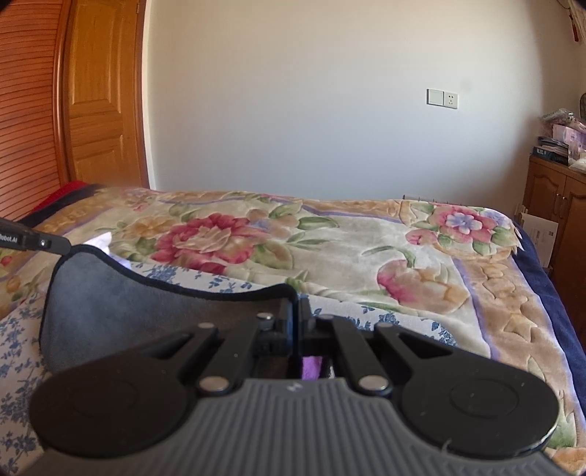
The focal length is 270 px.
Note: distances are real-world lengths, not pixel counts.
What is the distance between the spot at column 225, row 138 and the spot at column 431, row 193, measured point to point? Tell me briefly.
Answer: Best guess: 1.212 m.
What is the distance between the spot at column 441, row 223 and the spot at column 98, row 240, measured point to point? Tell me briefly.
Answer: Best guess: 0.702 m.
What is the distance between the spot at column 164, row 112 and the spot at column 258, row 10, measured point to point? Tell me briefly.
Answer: Best guess: 0.910 m.
